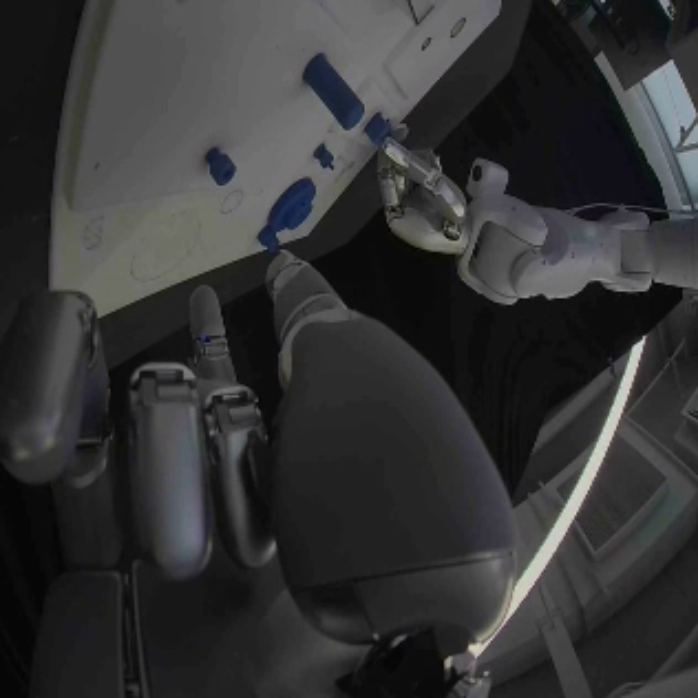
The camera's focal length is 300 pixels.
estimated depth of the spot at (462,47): 0.287 meters
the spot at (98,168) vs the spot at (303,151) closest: the spot at (98,168)
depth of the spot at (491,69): 0.470 meters
